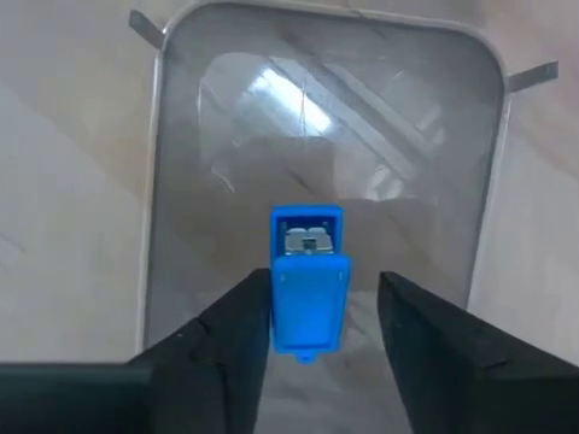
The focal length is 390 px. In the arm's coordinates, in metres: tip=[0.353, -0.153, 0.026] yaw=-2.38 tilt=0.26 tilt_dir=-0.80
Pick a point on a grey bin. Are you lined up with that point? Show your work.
Grey bin: at (323, 158)
Going straight down, the gripper lands at: (327, 285)
Gap right in the picture ≈ 0.001 m
Gap up in the picture ≈ 0.037 m
Picture right, in the arm's axes = (cos(yaw), sin(yaw)) = (cos(-2.38), sin(-2.38)) = (-0.724, -0.690)
Picture up, in the arm's axes = (-sin(yaw), cos(yaw)) = (0.690, -0.724)
Move = gap right × picture right + gap up × picture up = 0.001 × (-0.724, -0.690) + 0.037 × (0.690, -0.724) = (0.025, -0.027) m
Target = tip + move = (0.353, -0.153) + (0.025, -0.027) = (0.378, -0.180) m
Length of the move = √(0.025² + (-0.027)²) = 0.037 m
Lined up (within 0.02 m)? 0.037 ≥ 0.02, so no
